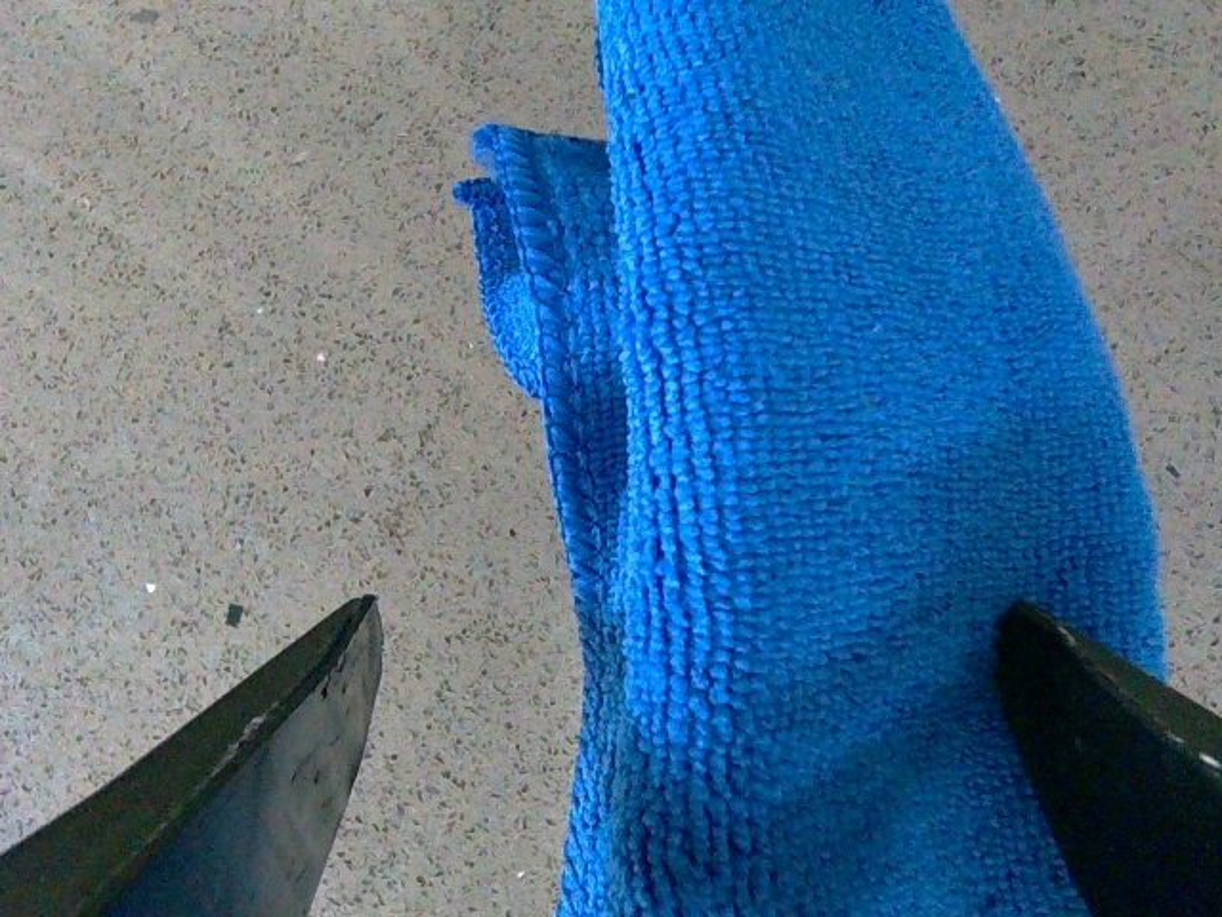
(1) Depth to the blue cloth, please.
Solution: Around 9 centimetres
